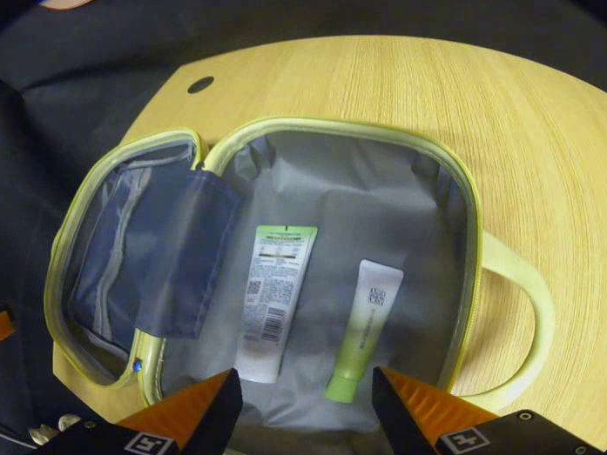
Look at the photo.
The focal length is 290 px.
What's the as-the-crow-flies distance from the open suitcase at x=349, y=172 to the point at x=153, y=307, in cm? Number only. 20.2
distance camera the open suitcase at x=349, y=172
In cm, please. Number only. 23.7
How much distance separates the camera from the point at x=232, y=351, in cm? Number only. 21.2
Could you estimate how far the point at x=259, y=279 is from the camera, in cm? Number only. 22.3
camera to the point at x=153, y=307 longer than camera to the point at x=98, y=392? no
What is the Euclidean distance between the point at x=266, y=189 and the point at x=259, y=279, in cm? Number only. 10.4
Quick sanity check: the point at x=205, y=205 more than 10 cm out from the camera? yes
